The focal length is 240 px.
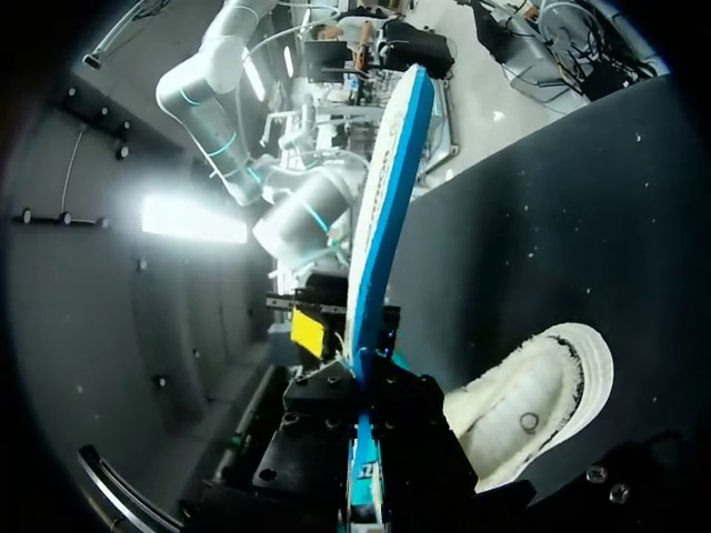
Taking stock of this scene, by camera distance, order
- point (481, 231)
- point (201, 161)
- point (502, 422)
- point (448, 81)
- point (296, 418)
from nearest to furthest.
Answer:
1. point (296, 418)
2. point (502, 422)
3. point (481, 231)
4. point (448, 81)
5. point (201, 161)

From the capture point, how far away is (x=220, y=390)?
11.144 feet

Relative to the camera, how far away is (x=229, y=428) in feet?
9.112

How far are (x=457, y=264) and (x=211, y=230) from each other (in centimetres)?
290.2

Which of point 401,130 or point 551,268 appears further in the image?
point 551,268

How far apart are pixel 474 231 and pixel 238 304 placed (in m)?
5.235

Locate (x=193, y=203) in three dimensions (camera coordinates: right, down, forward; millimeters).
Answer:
(-2321, -962, 2497)

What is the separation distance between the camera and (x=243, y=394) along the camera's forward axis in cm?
368.9

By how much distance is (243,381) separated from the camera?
4.008m

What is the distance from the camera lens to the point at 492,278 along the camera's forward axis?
223 millimetres

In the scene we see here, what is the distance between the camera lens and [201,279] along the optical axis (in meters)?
3.134

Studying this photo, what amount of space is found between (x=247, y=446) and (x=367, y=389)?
4361 millimetres

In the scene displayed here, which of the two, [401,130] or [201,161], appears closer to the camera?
[401,130]

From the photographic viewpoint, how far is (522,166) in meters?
0.160

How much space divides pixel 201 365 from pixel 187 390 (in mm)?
635

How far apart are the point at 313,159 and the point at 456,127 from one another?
1124 millimetres

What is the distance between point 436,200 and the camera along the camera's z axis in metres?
0.369

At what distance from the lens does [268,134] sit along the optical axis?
165.3 cm

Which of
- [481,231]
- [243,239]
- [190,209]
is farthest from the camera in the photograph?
[243,239]

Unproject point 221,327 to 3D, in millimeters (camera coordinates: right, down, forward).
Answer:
(-2732, 1023, 3858)

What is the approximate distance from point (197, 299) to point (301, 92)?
451.6cm

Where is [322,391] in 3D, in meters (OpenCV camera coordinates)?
(-0.015, 0.042, 0.076)
